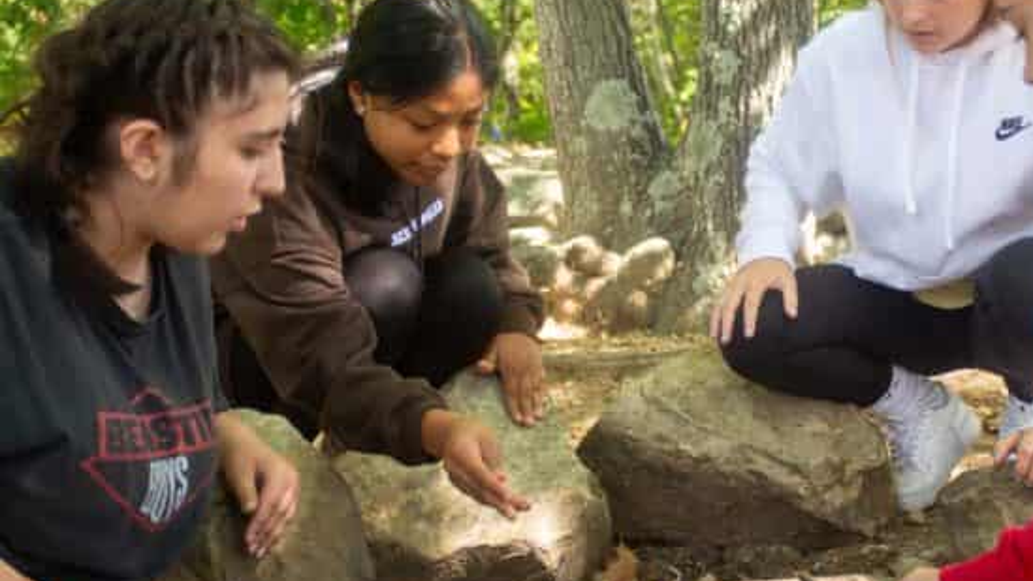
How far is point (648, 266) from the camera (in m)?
5.965
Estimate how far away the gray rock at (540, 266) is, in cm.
618.0
